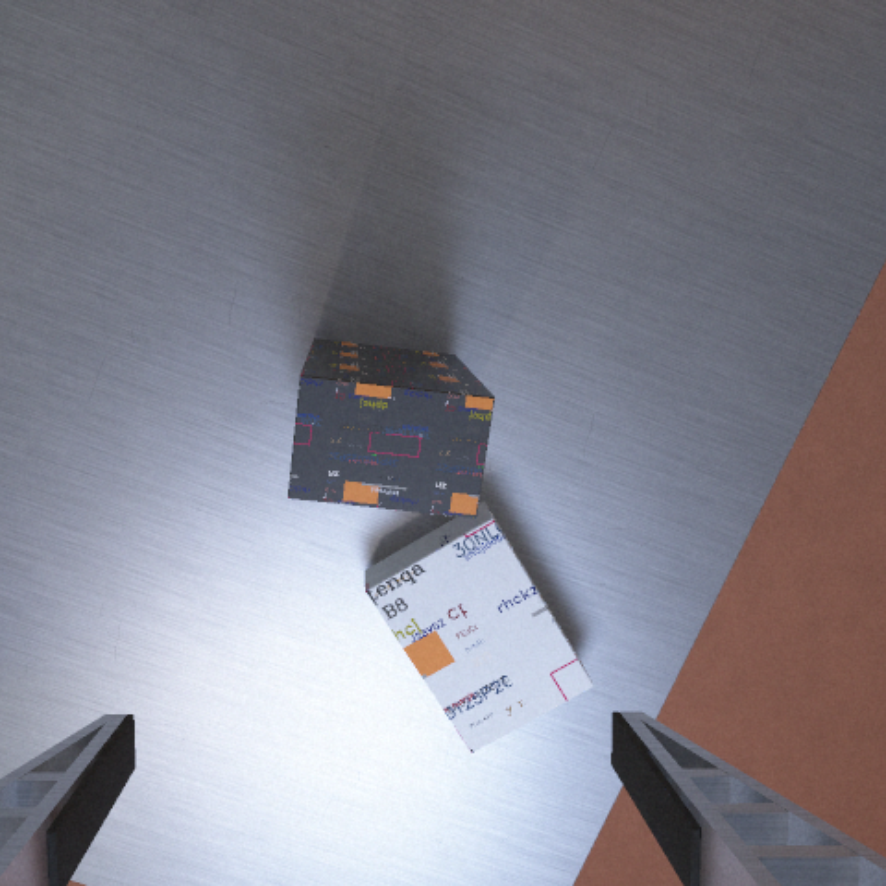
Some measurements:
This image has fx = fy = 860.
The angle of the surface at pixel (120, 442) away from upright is 90 deg.
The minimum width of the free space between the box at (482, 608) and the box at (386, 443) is 0.05 m.
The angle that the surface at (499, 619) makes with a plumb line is 90 deg.
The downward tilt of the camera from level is 76 deg.
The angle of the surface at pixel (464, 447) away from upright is 90 deg.
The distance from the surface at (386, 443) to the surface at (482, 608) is 0.21 m.
